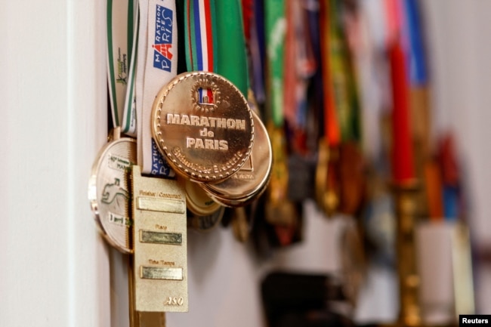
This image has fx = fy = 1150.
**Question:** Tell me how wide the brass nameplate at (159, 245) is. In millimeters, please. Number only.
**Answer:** 31

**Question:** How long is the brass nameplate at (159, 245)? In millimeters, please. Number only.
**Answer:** 78

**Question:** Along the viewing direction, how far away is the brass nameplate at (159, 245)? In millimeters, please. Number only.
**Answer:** 671

